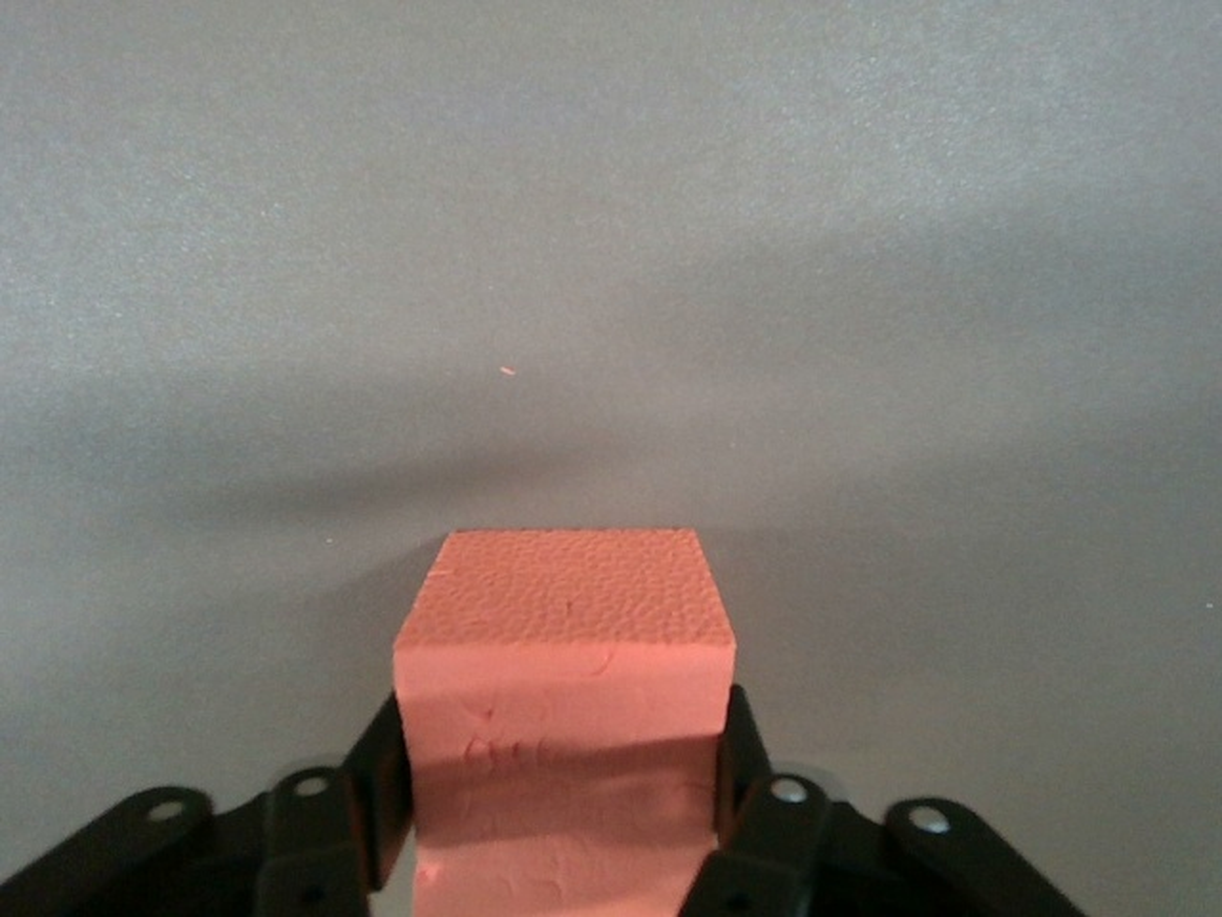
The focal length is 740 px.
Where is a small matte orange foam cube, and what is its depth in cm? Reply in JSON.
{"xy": [566, 658], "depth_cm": 12.8}
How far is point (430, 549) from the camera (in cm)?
18.0
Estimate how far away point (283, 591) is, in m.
0.182
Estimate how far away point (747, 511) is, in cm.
18.1
